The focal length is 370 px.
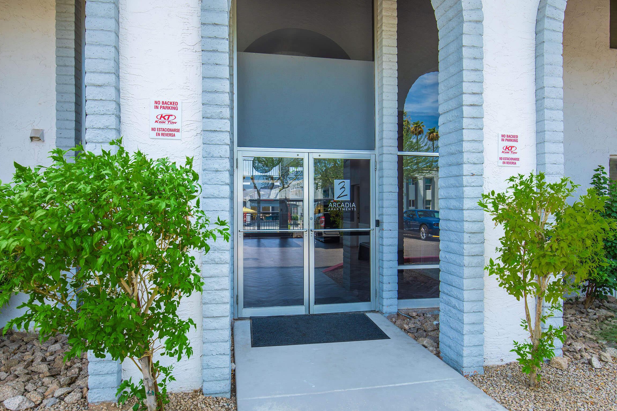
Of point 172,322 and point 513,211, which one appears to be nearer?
point 172,322

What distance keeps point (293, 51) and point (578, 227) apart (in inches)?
164

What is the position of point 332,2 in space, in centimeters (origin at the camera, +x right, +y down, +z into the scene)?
(35, -302, 550)

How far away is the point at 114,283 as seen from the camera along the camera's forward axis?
84.1 inches

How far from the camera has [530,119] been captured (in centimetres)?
385

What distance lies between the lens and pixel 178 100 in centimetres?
327

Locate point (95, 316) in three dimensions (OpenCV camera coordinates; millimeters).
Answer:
(-1250, 652, 2161)

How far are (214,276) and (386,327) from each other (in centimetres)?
264

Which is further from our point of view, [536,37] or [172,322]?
[536,37]

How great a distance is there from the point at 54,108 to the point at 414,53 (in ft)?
16.9

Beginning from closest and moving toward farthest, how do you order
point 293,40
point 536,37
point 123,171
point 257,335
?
point 123,171
point 536,37
point 257,335
point 293,40

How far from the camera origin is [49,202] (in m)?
2.04

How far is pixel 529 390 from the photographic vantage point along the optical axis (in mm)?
3353

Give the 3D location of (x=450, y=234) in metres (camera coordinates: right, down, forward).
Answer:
(1.46, 0.30, 3.83)

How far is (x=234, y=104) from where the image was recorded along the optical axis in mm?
5139

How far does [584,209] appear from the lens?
3127 millimetres

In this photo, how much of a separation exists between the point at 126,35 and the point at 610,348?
19.5ft

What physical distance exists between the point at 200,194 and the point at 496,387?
316 centimetres

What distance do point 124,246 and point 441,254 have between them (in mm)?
3156

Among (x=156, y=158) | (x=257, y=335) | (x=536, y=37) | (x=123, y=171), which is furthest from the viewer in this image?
(x=257, y=335)

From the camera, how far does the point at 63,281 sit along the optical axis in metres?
2.20

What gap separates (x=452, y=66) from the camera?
381 cm
